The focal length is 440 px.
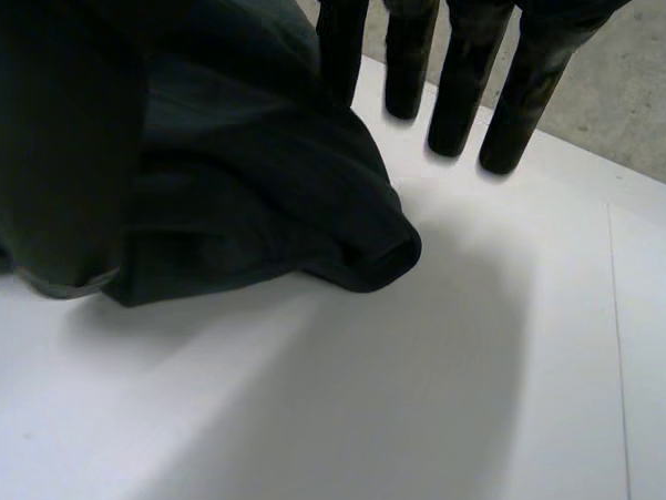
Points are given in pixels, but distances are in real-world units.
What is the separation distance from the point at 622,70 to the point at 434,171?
29.3 cm

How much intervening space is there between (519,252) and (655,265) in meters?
0.101

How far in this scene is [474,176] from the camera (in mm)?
281

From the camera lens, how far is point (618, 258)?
25.2 centimetres

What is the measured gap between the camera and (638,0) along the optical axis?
1.296ft

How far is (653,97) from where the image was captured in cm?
41.7

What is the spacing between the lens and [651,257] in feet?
0.877

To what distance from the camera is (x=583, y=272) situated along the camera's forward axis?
23.1cm

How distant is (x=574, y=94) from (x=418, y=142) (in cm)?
25.4

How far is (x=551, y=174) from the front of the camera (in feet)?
1.109

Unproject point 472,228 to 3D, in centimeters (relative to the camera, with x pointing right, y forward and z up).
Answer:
(7.4, 23.3, 1.1)

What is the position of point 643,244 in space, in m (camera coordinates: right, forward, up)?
(0.200, 0.281, 0.004)

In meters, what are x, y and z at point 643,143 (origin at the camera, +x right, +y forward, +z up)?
(0.311, 0.435, 0.107)

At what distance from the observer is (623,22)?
0.406m

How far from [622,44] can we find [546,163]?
164 mm

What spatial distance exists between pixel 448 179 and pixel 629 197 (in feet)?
0.641

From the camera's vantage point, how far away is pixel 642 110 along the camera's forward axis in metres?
0.425
